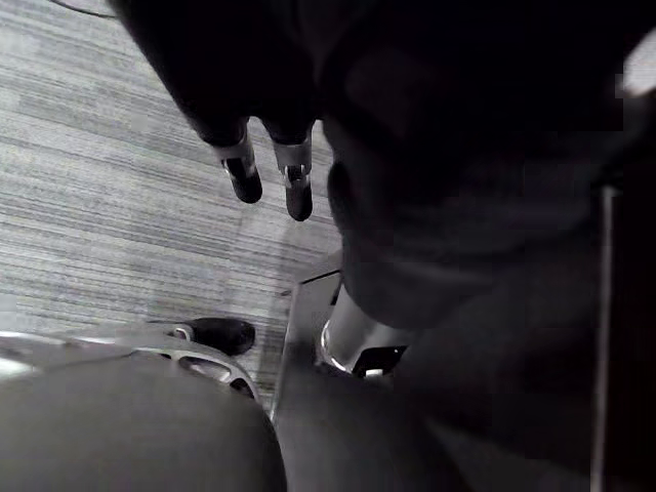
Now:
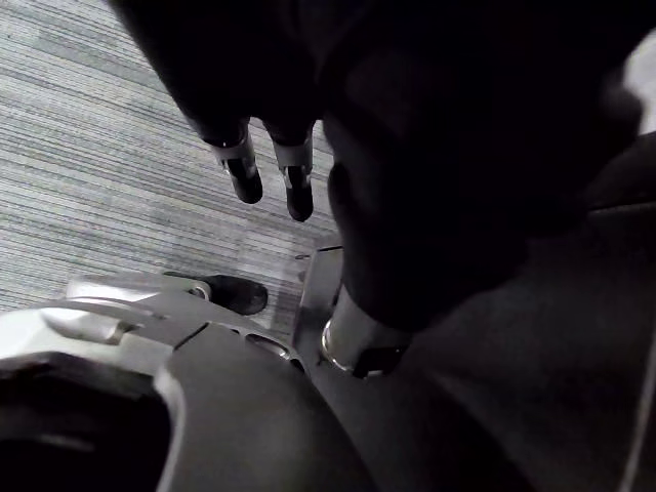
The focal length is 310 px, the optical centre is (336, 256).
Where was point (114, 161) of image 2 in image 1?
[93, 213]
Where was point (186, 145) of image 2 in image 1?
[166, 193]
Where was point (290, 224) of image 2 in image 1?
[273, 262]
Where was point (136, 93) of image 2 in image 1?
[116, 148]
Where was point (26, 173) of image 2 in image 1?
[3, 230]
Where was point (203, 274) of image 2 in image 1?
[186, 318]
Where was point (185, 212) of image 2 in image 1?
[166, 257]
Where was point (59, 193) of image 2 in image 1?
[37, 247]
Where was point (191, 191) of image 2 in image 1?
[172, 236]
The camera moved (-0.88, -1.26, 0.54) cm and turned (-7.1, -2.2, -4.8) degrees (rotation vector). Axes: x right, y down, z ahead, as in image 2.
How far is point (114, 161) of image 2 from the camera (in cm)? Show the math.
Same point in image 1: (93, 213)
Lens distortion: small
With the camera's turn undone = (93, 213) rotated by (7.1, 2.2, 4.8) degrees = (111, 155)
Disparity in y = 155 − 161 = -6 px, too small to triangulate
Estimated depth ≈ 51.4 cm
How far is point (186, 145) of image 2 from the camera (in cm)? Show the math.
Same point in image 1: (166, 193)
Lens distortion: small
With the camera's turn undone = (166, 193) rotated by (7.1, 2.2, 4.8) degrees = (183, 140)
Disparity in y = 140 − 145 = -5 px, too small to triangulate
Estimated depth ≈ 53.9 cm
